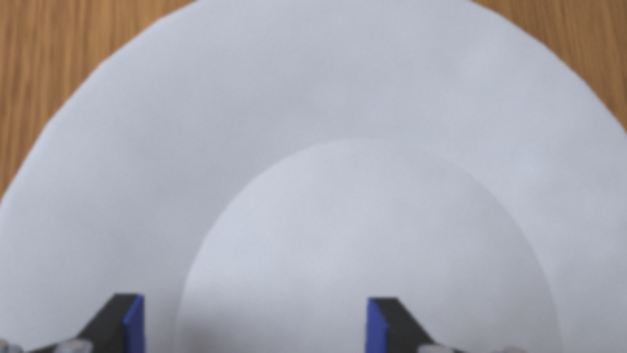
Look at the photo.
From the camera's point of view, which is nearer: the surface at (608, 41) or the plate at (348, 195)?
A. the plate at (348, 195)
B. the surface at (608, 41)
A
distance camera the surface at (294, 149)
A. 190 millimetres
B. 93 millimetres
A
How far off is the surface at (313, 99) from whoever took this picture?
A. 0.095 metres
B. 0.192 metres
B
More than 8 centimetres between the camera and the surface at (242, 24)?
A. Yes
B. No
A
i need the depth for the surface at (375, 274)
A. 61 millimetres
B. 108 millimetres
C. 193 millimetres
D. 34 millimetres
C
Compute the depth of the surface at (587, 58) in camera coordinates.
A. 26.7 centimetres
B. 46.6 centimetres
A
